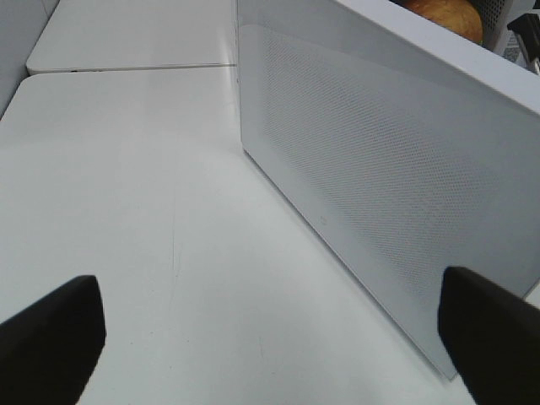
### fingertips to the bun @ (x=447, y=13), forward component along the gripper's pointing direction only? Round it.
Estimated 14 in.

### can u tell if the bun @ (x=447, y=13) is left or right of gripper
Right, that's it.

